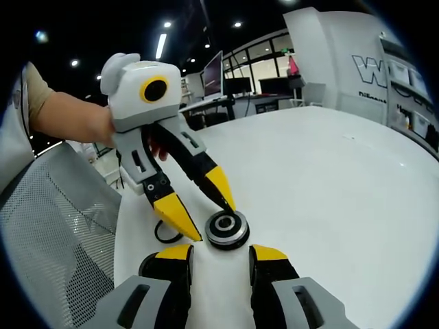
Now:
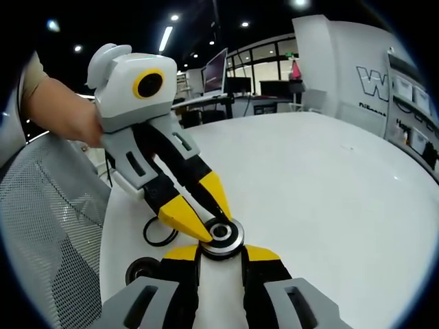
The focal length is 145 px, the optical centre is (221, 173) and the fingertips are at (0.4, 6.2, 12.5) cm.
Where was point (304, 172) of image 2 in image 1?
[306, 164]
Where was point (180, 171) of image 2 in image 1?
[189, 166]
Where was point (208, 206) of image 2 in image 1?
[214, 198]
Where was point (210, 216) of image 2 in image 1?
[218, 208]
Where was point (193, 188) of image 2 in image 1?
[200, 182]
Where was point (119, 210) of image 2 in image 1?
[131, 213]
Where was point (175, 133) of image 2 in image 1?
[183, 132]
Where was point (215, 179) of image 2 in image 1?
[220, 173]
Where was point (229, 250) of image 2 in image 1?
[233, 239]
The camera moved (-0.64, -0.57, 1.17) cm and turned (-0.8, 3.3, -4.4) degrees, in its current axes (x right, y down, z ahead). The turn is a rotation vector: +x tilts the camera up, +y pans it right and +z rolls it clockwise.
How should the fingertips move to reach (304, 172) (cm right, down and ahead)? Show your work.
In image 1: (306, 164)
Lens distortion: too large to triangulate
Depth ≈ 21.9 cm
Right of the camera ≈ 14.1 cm
Down from the camera ≈ -0.2 cm
From the fingertips = (right, down, depth) − fingertips = (14.1, -0.2, 21.9) − (0.4, 6.2, 12.5) = (13.7, -6.4, 9.4) cm
Between the fingers? no
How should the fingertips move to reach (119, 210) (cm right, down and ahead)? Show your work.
In image 1: (131, 213)
Lens distortion: too large to triangulate
Depth ≈ 17.7 cm
Right of the camera ≈ -15.7 cm
Down from the camera ≈ 5.7 cm
From the fingertips = (right, down, depth) − fingertips = (-15.7, 5.7, 17.7) − (0.4, 6.2, 12.5) = (-16.1, -0.5, 5.2) cm
Between the fingers? no
